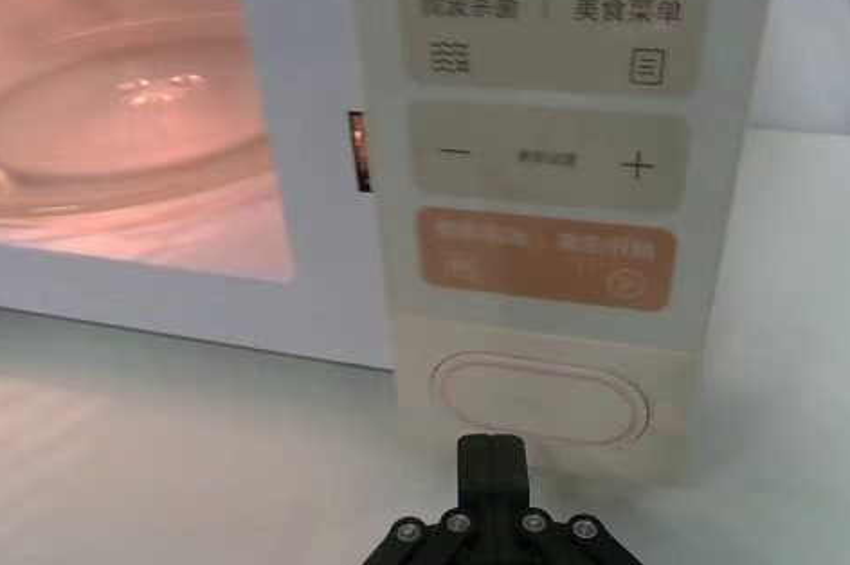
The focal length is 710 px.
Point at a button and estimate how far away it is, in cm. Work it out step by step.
Location: (497, 393)
Edge pixels: (433, 384), (649, 415)
Apparent span = sqrt((649 - 433)^2 + (415 - 384)^2) = 218 px
Real span ≈ 5.8 cm
Depth = focal length * real span / apparent span = 710 * 5.8 / 218 = 18.9 cm
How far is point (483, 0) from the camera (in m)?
0.138
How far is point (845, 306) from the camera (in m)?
0.277
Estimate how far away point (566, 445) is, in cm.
19.8
